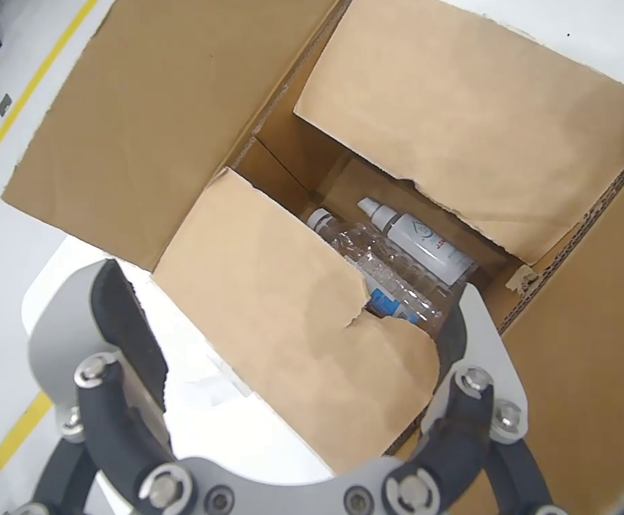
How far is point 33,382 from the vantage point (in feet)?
4.416

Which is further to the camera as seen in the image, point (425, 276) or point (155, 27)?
point (425, 276)

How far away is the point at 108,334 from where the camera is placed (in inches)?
3.28

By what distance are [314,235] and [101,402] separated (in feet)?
0.607

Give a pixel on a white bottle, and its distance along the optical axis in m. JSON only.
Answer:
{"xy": [418, 241], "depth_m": 0.351}

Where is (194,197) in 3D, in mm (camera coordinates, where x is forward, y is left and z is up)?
(283, 103, 53)

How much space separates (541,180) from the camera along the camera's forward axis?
0.213 metres

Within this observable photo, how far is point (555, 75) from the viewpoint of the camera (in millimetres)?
207

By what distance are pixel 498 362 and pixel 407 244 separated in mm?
269

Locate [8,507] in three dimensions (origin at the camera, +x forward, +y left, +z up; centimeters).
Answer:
(127.8, 141.1, -116.0)

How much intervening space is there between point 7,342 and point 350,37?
2000mm

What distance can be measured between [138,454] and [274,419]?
1.199 ft

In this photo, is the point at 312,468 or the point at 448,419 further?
the point at 312,468

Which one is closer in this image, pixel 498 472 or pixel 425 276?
pixel 498 472

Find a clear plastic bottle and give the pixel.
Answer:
(390, 279)

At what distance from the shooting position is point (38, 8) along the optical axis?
1806mm

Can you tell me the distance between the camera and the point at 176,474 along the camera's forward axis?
57 millimetres

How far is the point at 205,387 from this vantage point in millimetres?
426

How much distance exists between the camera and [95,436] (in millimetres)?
65
